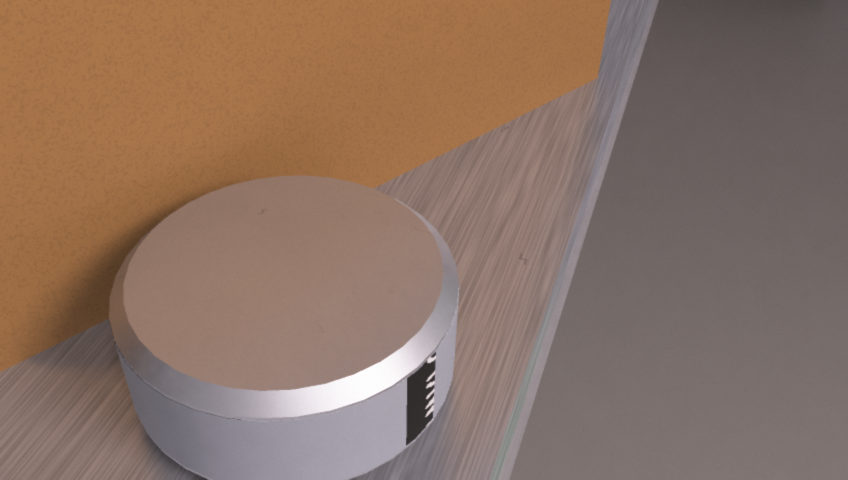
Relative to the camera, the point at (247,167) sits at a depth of 25 cm.
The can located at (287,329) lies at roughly 20 cm from the camera.
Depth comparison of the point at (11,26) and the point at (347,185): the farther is the point at (347,185).
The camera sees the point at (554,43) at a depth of 32 cm.
